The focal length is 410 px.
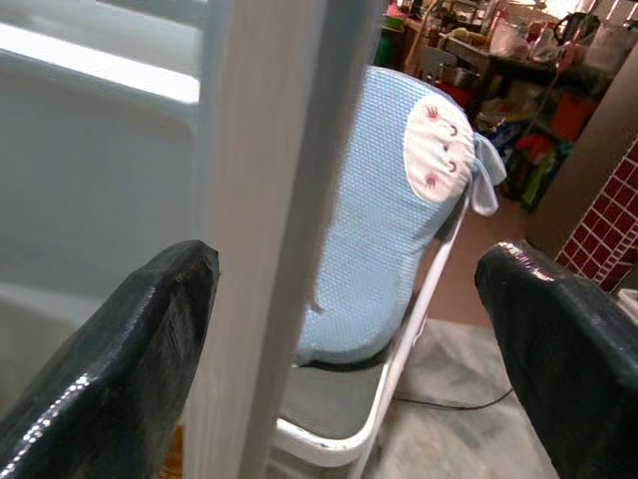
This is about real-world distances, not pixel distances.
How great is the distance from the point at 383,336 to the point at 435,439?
0.608 meters

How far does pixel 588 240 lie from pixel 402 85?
88.1 cm

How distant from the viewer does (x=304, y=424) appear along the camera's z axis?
0.545 metres

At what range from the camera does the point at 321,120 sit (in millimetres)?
201

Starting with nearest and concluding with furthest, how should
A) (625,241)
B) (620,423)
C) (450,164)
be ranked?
(620,423)
(450,164)
(625,241)

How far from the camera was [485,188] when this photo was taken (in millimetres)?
635

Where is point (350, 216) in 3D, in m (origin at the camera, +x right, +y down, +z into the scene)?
(0.053, -0.030, 0.630)

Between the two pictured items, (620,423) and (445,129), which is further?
(445,129)

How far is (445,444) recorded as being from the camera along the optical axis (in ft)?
3.399

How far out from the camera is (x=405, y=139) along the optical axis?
624mm

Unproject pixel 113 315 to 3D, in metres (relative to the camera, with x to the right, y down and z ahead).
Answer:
(-0.034, 0.013, 0.066)

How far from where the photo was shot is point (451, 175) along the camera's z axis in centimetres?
61.8

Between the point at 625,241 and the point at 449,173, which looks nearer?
the point at 449,173

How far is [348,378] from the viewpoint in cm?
62.2

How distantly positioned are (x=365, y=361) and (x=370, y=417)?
0.270 feet

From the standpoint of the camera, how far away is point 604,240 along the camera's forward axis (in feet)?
3.595
